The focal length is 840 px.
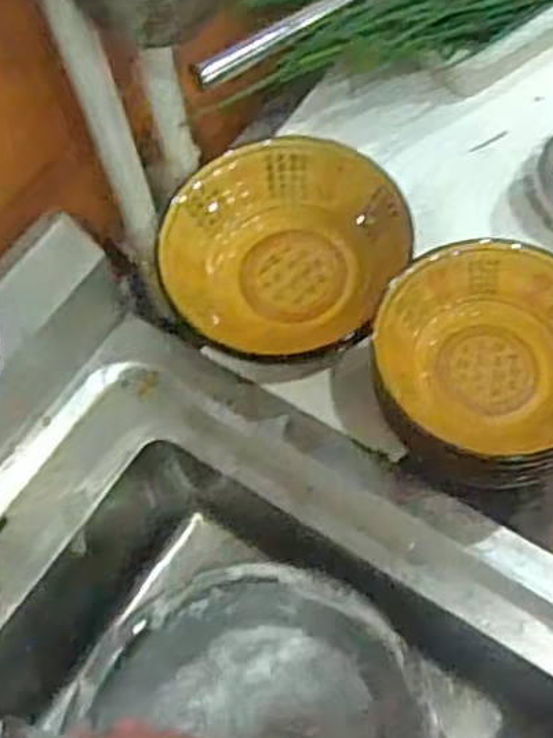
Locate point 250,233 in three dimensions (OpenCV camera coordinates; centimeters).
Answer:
(-2.1, -11.1, 69.6)

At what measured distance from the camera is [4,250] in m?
0.618

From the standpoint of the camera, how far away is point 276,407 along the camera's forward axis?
0.674 meters

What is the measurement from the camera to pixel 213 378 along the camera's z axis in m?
0.686

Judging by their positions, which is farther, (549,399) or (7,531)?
(7,531)

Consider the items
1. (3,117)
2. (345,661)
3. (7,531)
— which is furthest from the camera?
(345,661)

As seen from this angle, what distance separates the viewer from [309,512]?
2.073 feet

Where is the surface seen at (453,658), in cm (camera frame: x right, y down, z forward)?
(15.7, 25.7, 72.8)

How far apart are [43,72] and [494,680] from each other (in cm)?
60.0

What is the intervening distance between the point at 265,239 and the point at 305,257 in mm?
37

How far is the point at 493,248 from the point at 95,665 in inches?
18.07

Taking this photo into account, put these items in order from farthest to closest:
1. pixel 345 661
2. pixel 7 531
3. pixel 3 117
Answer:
pixel 345 661 > pixel 7 531 > pixel 3 117

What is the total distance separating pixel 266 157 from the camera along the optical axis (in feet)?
2.289

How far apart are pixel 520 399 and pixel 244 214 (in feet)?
0.892

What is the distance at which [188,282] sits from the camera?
675mm

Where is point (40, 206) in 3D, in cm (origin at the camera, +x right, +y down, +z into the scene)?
(-17.1, -11.9, 63.1)

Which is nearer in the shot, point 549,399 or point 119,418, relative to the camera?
point 549,399

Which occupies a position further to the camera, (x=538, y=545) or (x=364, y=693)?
(x=364, y=693)

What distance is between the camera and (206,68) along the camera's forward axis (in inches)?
26.00

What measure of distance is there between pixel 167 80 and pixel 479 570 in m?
0.423

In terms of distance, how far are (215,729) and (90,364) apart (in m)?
0.323

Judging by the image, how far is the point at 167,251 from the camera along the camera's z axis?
668 mm

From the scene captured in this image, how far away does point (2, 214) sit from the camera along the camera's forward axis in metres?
0.606
